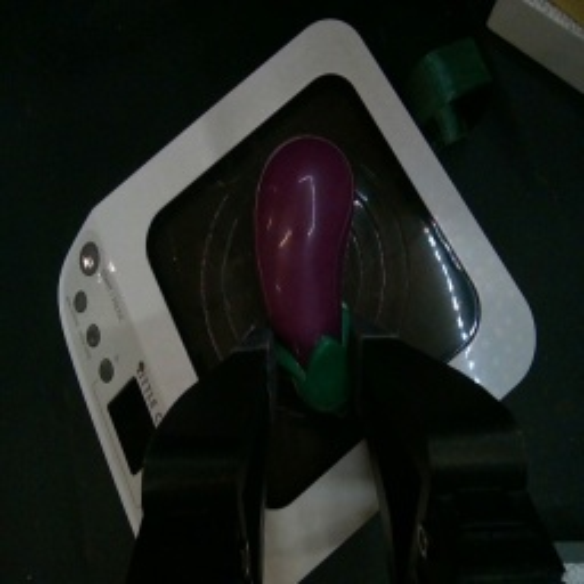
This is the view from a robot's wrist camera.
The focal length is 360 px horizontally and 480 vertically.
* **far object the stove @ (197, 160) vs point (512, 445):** the stove @ (197, 160)
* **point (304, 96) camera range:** 17.9 cm
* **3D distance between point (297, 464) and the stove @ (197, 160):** 11.7 cm
